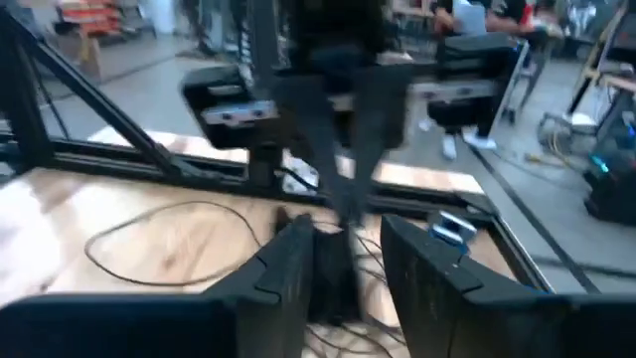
| Euclidean the spot at column 63, row 207–the spot at column 217, row 230 (cm) | 21.6 |
| the spot at column 217, row 230 depth (from camera) (cm) | 43.5 |
| the spot at column 628, row 140 observed depth (cm) | 258.7 |
| the spot at column 471, row 271 observed depth (cm) | 6.6 |
| dist the spot at column 497, row 171 to the spot at column 471, row 271 (cm) | 288.5 |
| the spot at column 568, row 227–the spot at column 628, row 140 distance (cm) | 127.9 |
| viewer distance to the spot at column 568, row 227 (cm) | 199.3 |
